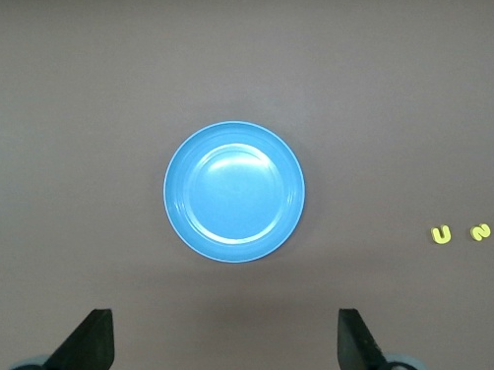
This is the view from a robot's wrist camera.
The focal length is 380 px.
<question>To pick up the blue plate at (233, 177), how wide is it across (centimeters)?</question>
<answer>19.7 cm</answer>
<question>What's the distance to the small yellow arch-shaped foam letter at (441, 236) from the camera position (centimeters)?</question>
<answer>54.3 cm</answer>
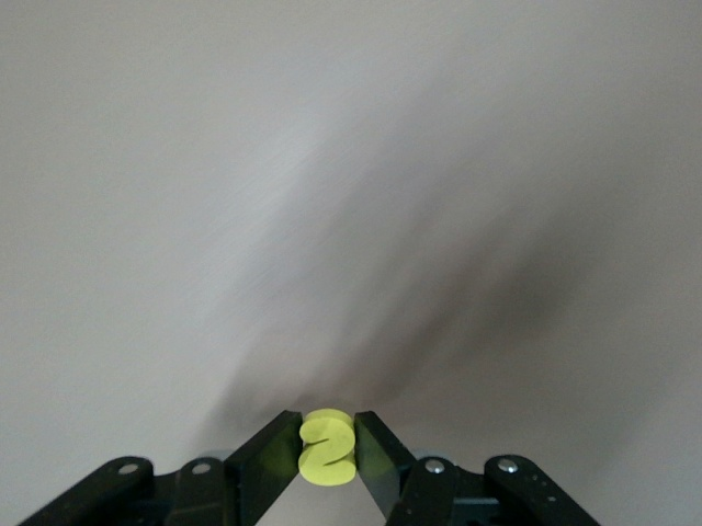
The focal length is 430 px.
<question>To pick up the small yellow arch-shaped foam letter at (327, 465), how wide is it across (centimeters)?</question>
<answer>1.6 cm</answer>
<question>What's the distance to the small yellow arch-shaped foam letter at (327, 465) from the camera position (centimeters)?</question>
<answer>13.8 cm</answer>
